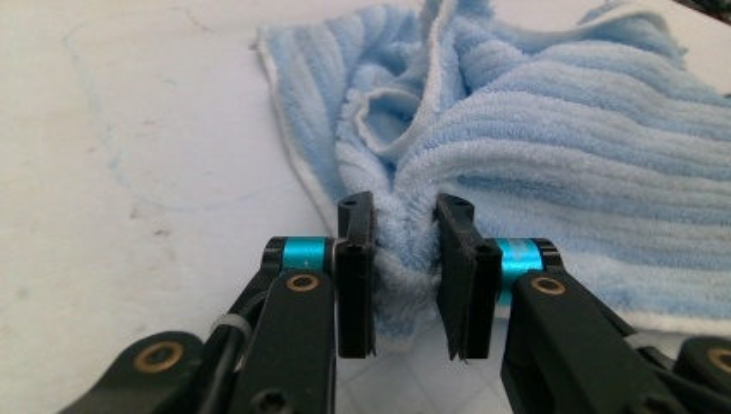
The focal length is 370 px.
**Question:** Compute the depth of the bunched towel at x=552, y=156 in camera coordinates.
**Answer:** Its depth is about 5.1 in.

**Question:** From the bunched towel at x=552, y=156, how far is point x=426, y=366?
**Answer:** Approximately 3.3 in.

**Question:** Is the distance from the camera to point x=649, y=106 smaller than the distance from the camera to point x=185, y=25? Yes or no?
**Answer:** yes

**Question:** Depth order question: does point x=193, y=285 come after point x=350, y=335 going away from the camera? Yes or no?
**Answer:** yes

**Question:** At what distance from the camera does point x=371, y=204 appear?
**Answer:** It's roughly 4.0 in from the lens.

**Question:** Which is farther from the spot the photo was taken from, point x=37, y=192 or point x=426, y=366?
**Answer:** Point x=37, y=192 is the farther one.

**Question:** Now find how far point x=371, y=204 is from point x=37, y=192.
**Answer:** Straight line: 5.0 in.

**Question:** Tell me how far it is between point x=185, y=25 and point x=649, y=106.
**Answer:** Roughly 10.2 in.

